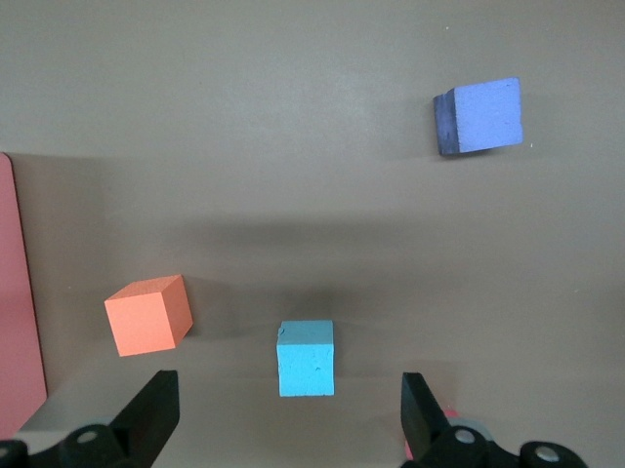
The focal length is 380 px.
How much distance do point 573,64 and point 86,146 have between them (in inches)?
20.48

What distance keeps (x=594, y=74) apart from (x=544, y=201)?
0.137 m

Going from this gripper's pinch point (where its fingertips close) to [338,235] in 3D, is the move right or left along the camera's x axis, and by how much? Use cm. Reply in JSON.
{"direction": "right", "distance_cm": 3.6}

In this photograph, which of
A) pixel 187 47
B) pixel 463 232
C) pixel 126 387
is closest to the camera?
pixel 187 47

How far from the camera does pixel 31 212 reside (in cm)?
41.7

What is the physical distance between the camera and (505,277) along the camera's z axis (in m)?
0.433

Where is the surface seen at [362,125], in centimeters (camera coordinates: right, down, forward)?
(5.0, -12.0, 40.0)

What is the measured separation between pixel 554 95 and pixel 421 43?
0.151 metres

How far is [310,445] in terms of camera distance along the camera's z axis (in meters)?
0.478

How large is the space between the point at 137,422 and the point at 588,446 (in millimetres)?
581

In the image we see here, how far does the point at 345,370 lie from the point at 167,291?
0.741ft

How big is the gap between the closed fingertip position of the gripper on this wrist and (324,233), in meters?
0.268

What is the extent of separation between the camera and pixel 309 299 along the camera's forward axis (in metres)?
0.439

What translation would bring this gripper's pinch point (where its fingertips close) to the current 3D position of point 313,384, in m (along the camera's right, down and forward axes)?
(0.009, 0.091, 0.230)

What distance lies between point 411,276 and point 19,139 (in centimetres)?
45.4

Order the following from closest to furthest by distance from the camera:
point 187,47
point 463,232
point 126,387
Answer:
point 187,47 → point 463,232 → point 126,387

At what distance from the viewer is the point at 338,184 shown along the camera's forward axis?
0.412m

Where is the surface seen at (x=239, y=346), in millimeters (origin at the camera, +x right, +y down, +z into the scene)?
(-90, 129, 450)

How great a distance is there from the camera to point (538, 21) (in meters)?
0.380

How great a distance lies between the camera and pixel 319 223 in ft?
1.381

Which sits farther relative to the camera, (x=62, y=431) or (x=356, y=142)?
(x=62, y=431)

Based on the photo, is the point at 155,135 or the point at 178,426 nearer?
the point at 155,135

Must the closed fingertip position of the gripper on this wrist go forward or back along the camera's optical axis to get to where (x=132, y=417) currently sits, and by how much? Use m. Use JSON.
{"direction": "back", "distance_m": 0.049}

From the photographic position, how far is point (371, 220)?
1.379 ft

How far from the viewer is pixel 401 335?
1.469ft

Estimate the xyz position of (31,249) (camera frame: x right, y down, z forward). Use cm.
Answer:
(-32.2, 1.2, 42.6)
